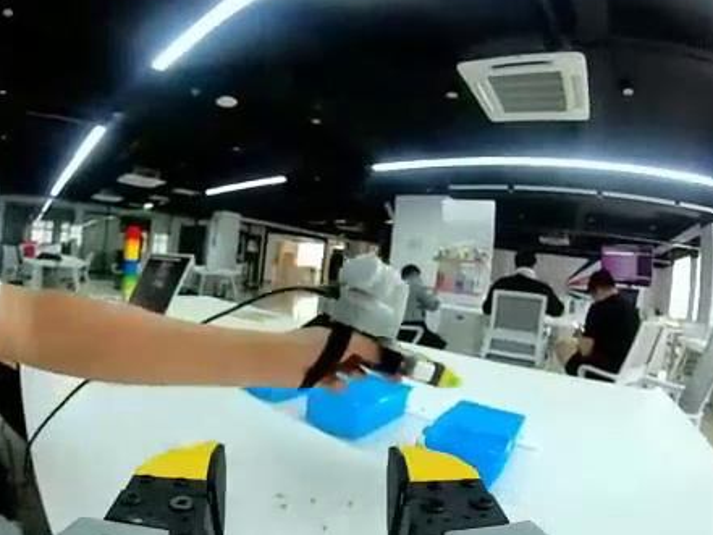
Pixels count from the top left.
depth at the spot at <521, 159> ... 3.49 metres
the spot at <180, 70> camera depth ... 2.46 metres
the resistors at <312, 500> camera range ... 0.31 metres
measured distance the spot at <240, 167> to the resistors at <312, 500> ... 5.17 metres
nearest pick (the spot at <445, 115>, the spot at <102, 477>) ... the spot at <102, 477>
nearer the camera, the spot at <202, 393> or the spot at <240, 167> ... the spot at <202, 393>
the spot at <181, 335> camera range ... 0.28 metres
